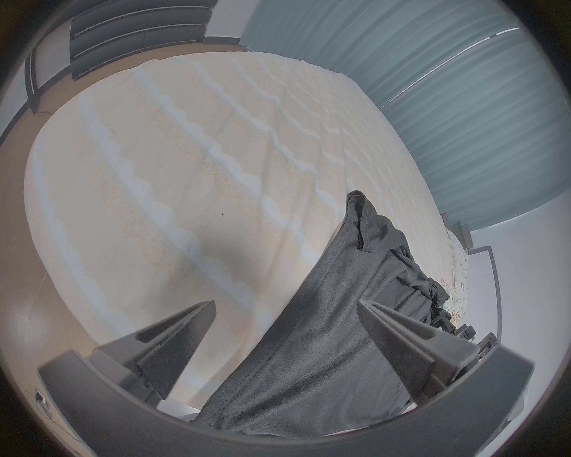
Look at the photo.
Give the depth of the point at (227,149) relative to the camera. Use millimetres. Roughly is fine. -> Close to 139 mm.
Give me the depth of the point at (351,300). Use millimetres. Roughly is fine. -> The depth is 154 mm.
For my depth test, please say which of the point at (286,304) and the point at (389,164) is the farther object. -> The point at (389,164) lies farther out.
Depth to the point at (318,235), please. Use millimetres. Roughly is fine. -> The depth is 166 mm.
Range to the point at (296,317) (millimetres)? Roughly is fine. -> It's about 120 mm away.
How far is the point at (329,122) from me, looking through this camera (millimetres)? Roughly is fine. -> Somewhere near 265 mm.
